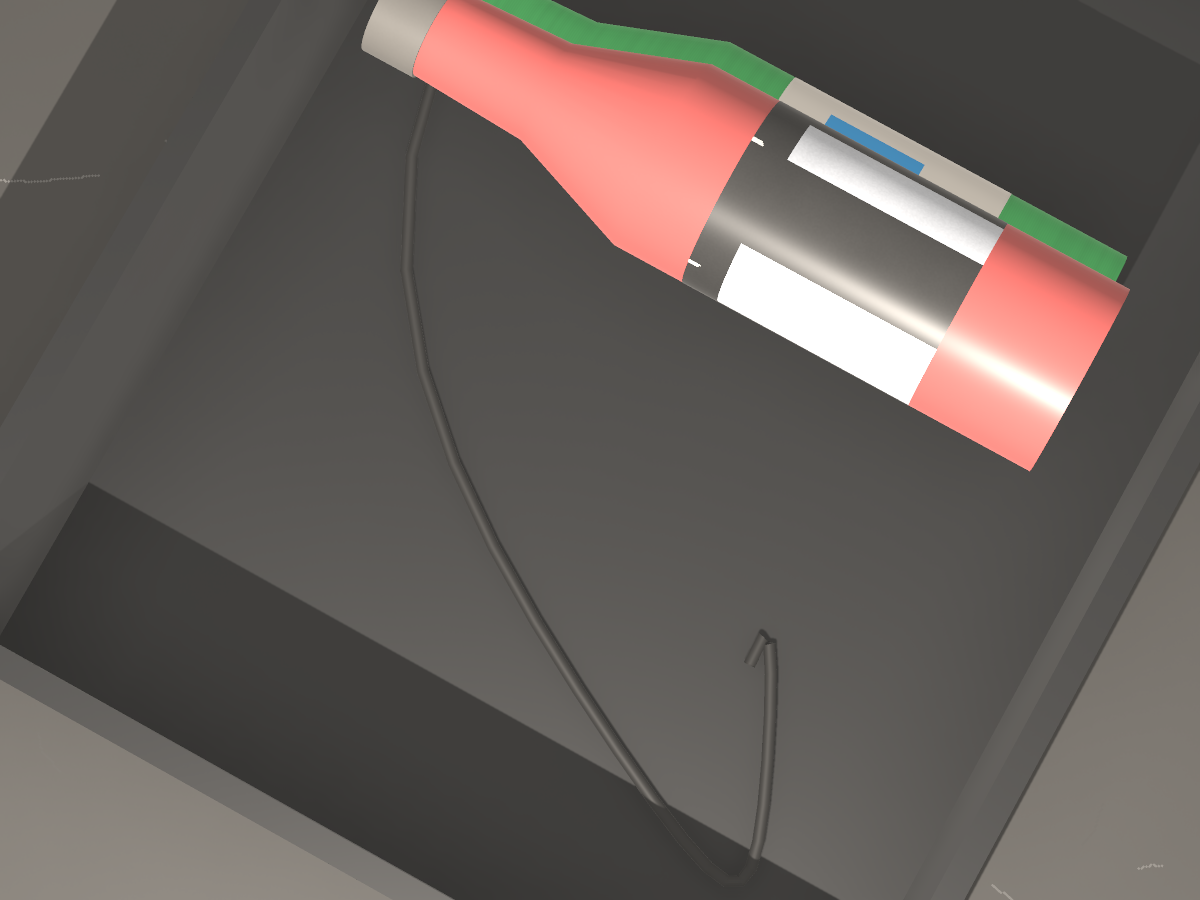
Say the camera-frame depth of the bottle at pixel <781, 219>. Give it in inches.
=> About 42.7 inches.
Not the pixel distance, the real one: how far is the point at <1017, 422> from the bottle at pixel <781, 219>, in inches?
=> About 3.5 inches.
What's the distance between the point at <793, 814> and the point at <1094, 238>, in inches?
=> About 8.0 inches.
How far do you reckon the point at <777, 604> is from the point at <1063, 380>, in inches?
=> About 5.9 inches.
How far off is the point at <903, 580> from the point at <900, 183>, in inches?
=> About 5.9 inches.
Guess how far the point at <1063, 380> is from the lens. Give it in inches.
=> About 42.4 inches.
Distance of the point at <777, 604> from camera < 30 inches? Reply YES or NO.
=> NO.
